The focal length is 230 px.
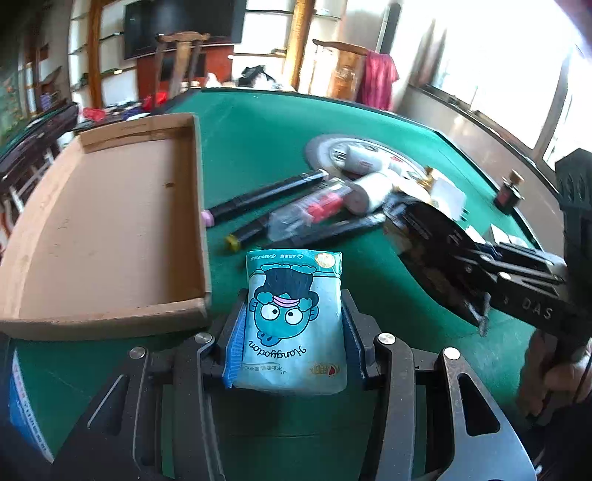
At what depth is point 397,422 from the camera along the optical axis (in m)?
0.039

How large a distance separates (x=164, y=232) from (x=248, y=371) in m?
0.138

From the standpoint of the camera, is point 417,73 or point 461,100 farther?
point 417,73

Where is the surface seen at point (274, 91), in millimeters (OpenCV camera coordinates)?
(-56, -443, 565)

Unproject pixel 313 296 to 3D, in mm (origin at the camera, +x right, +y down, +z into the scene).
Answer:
(9, 23, 95)

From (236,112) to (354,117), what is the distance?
0.917 ft

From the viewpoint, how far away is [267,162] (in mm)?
263

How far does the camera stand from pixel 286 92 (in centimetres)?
56.8

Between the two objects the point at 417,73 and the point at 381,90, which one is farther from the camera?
the point at 417,73

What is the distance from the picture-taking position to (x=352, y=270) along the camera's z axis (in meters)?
0.173

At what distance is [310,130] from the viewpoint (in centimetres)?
35.8

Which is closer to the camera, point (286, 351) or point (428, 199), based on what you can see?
point (286, 351)

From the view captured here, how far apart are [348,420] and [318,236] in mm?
132

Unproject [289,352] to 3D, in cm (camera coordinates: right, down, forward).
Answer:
(-0.2, 4.2, 8.0)

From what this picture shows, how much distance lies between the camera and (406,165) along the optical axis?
1.083 ft

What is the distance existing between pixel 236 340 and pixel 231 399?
0.056 metres

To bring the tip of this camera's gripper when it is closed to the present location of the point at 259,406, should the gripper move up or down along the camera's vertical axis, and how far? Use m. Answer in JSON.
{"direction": "down", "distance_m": 0.055}

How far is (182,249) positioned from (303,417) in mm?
141

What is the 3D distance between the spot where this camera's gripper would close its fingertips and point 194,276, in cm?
7.0

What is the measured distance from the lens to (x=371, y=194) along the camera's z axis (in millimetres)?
199

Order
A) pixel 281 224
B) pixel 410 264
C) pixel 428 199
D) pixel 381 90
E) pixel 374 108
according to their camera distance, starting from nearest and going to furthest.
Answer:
pixel 410 264 → pixel 281 224 → pixel 428 199 → pixel 374 108 → pixel 381 90

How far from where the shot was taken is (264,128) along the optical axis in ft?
1.110

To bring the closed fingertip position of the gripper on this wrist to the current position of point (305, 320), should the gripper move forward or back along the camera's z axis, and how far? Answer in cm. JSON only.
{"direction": "back", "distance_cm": 4.2}

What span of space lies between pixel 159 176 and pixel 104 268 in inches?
4.94

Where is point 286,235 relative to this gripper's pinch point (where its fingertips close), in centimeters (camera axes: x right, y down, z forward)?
(-0.5, -4.0, 4.3)

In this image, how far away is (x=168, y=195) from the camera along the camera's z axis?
196 millimetres

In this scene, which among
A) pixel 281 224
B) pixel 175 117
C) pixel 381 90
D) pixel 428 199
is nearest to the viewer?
pixel 281 224
